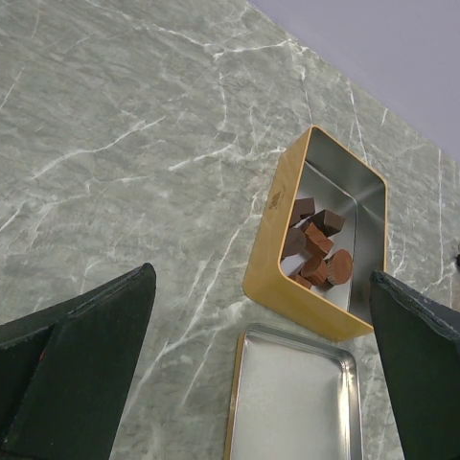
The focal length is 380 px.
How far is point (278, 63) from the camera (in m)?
0.496
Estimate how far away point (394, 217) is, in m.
0.503
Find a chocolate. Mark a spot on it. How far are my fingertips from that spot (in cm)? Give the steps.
Where the fingertips would meet: at (260, 277), depth ≈ 14.9 cm
Chocolate: at (327, 220), depth ≈ 37.0 cm
Forward = object depth - fingertip depth = 37.0 - 14.9 = 22.1 cm
Right of the fingertips ≈ 5.7 cm
Down from the fingertips ≈ -2.9 cm
Distance = sqrt(forward^2 + right^2 + down^2) = sqrt(22.1^2 + 5.7^2 + (-2.9)^2) = 23.0 cm
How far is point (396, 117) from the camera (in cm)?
65.3
